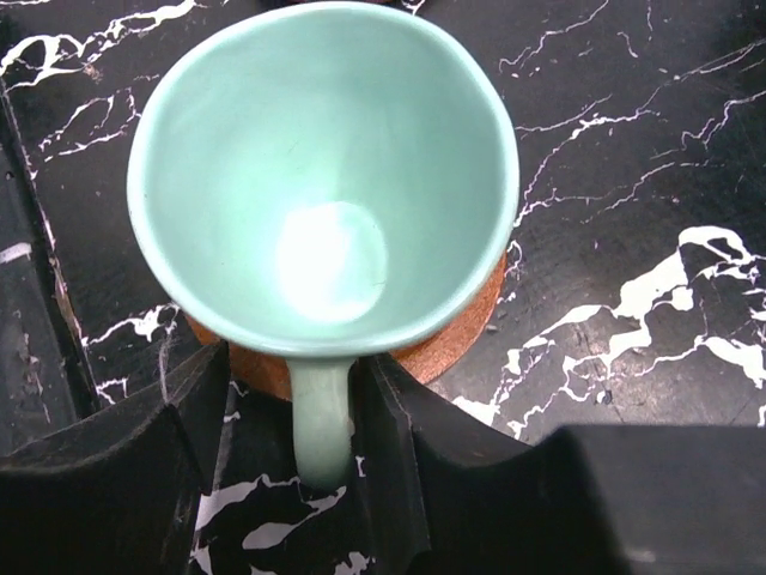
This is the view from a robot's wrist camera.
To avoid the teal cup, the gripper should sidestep left.
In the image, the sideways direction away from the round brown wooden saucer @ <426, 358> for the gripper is left.
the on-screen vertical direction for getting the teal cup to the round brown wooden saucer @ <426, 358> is down
